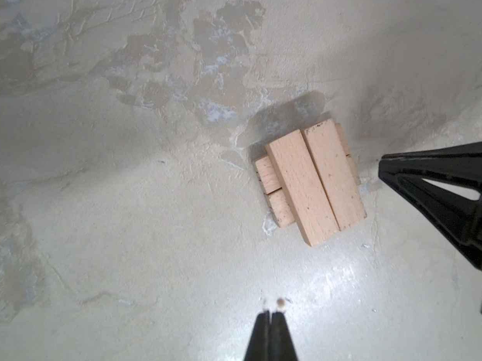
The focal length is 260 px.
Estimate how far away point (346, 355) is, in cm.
21.9
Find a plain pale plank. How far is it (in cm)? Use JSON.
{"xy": [289, 155], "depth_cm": 18.2}
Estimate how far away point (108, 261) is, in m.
0.178
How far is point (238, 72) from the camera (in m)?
0.204
